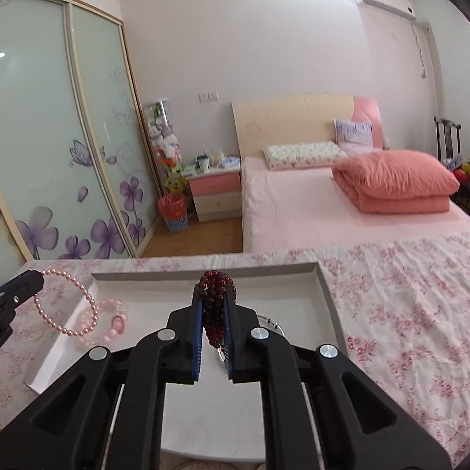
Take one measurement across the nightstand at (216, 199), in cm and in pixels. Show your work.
Real size ≈ 46.4 cm
Opposite edges: (212, 167), (219, 219)
Size in pixels = √((219 − 212)² + (219 − 167)²) = 52 px
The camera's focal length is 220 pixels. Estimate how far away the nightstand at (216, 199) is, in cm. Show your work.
Distance = focal length × real size ÷ size in pixels = 220 × 46.4 ÷ 52 = 196.3 cm
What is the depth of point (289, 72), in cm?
155.6
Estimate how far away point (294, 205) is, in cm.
109.3
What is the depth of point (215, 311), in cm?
10.5
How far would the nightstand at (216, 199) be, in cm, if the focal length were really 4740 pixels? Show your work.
Distance = focal length × real size ÷ size in pixels = 4740 × 46.4 ÷ 52 = 4229.5 cm
